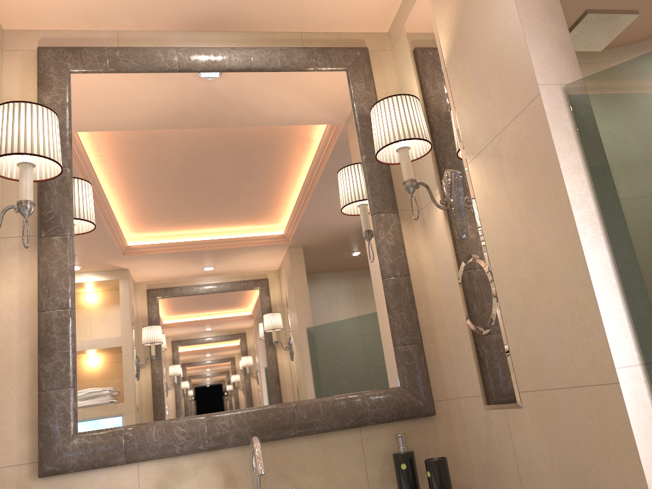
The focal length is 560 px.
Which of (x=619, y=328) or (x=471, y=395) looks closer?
(x=619, y=328)

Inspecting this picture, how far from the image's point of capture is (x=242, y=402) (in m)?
1.64

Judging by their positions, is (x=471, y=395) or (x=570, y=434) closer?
(x=570, y=434)

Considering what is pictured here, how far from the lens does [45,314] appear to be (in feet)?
5.21

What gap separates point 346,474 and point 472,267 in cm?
71

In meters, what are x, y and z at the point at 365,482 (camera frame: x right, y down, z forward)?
(0.12, 0.70, 1.66)

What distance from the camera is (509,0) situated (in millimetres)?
1359

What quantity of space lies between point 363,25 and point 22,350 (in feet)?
5.17

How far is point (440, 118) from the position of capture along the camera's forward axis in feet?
5.78

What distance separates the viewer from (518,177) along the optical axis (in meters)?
1.38

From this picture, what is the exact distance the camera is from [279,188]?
186 cm

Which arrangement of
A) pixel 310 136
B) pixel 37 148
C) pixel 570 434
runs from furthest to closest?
pixel 310 136 > pixel 37 148 > pixel 570 434

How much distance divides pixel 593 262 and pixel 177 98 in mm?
1374

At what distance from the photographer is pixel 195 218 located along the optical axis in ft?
5.82

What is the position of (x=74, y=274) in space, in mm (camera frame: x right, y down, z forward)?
(-737, 87, 1652)

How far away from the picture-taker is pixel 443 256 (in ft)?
6.00

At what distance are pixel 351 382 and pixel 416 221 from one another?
0.60 metres

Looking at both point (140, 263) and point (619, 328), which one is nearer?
point (619, 328)

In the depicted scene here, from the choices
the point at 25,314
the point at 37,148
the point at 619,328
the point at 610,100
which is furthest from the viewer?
the point at 610,100

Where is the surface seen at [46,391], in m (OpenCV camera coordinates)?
(-0.76, 0.40, 1.53)

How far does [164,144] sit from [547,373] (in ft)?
4.31

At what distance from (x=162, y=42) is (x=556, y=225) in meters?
1.44

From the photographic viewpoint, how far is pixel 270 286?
69.2 inches
